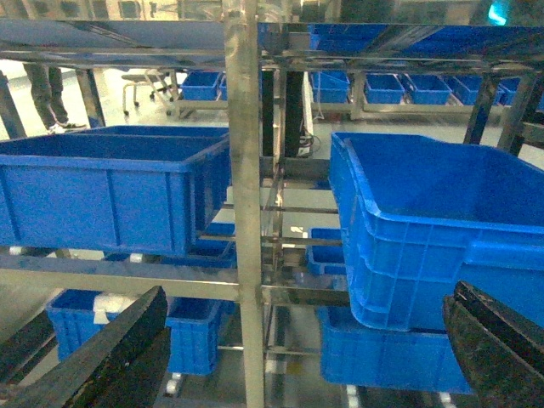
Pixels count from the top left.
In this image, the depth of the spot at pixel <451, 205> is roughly 80.2 cm.
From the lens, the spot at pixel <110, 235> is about 61.0 cm away.
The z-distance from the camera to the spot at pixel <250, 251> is 52.4 cm.
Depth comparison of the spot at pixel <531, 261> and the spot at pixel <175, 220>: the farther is the spot at pixel <175, 220>.
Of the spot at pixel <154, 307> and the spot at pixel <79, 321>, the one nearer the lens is the spot at pixel <154, 307>.
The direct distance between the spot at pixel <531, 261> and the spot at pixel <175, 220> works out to 50.5 cm.
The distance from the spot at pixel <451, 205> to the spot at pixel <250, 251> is 53.1 cm.
